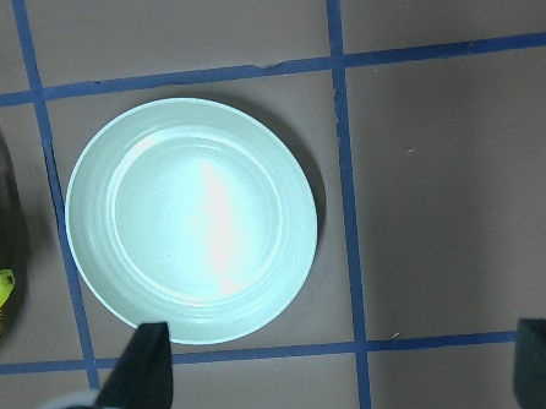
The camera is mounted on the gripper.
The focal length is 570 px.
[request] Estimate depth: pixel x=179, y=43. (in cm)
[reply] Around 43.8 centimeters.
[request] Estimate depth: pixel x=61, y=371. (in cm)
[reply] Around 52.0 centimeters.
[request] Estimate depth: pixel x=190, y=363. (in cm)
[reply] Around 50.4 centimeters.
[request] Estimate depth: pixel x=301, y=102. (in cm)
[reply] Around 43.9 centimeters.
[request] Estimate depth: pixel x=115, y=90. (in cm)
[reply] Around 45.2 centimeters.
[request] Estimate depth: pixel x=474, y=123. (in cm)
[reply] Around 42.8 centimeters.
